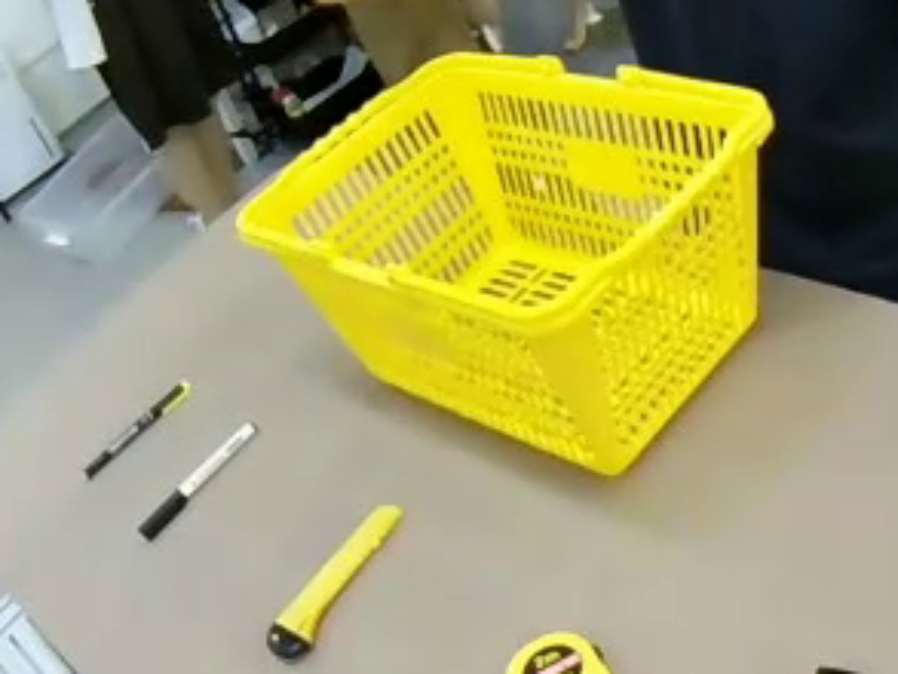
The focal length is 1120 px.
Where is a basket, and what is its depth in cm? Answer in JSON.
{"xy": [519, 234], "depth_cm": 99.3}
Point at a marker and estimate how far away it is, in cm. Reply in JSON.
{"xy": [173, 507], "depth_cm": 90.1}
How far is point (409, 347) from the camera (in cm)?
81.3
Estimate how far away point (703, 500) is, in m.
0.76
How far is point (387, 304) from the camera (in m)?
0.76
